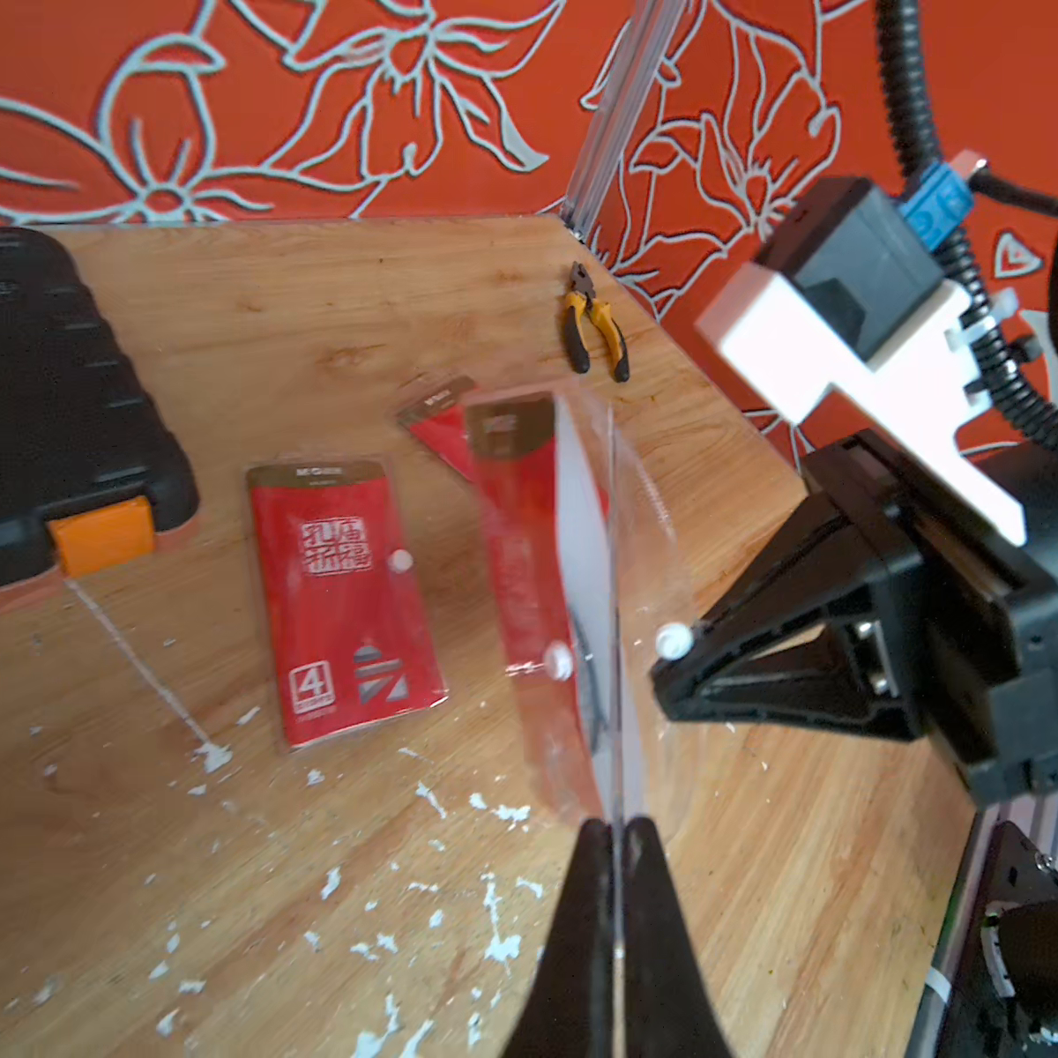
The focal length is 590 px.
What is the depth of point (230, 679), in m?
0.29
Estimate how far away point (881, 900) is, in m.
0.38
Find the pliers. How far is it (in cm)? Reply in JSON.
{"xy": [581, 302], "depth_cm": 60.7}
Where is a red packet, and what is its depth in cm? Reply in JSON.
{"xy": [357, 674], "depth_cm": 31.3}
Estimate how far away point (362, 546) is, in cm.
35.6
